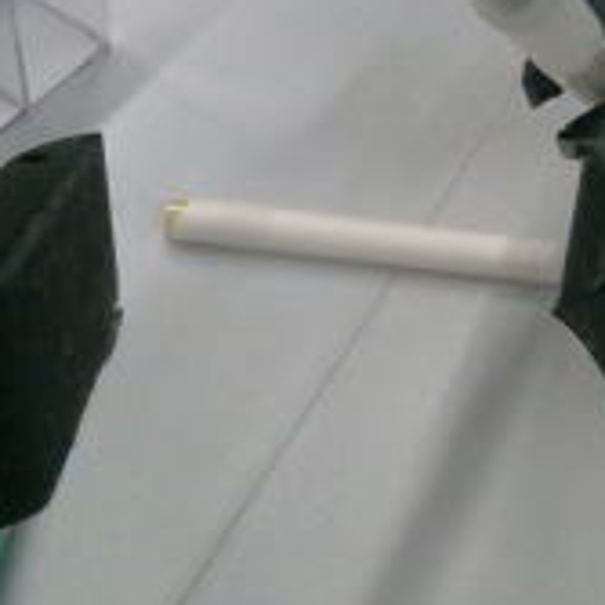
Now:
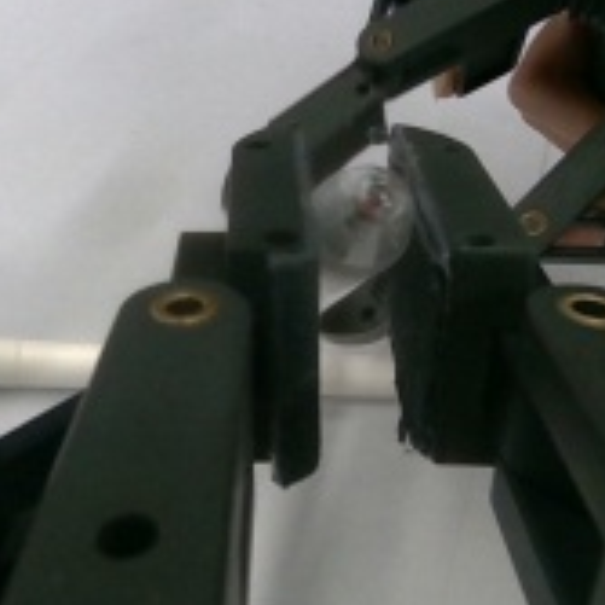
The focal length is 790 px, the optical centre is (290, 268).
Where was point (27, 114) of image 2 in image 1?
[265, 1]
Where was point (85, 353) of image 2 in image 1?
[327, 223]
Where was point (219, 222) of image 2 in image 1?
[451, 111]
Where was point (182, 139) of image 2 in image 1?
[414, 28]
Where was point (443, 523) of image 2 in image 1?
out of view
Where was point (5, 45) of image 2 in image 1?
out of view
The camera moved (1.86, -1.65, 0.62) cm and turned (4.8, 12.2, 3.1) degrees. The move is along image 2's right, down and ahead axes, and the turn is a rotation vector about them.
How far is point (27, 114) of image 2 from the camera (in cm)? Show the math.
Same point in image 1: (265, 1)
Lens distortion: small
Without the rotation = (265, 1) rotated by (-4.8, -12.2, -3.1) degrees = (83, 72)
Parallax in x = 83 − 27 = 56 px
Pixels from centre = 83 − 290 = -207 px
Depth = (focal length × move right − pixels from centre × move ahead) ÷ parallax = (790 × 1.86 − (-207) × 0.62) ÷ 56 = (1469.4 − (-128.34)) ÷ 56 = 1597.74 ÷ 56 = 28.5 cm
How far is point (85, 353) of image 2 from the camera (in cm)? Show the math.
Same point in image 1: (327, 223)
Lens distortion: small
Without the rotation = (327, 223) rotated by (-4.8, -12.2, -3.1) degrees = (157, 292)
Parallax in x = 157 − 85 = 72 px
Pixels from centre = 157 − 290 = -133 px
Depth = (focal length × move right − pixels from centre × move ahead) ÷ parallax = (790 × 1.86 − (-133) × 0.62) ÷ 72 = (1469.4 − (-82.46)) ÷ 72 = 1551.86 ÷ 72 = 21.6 cm
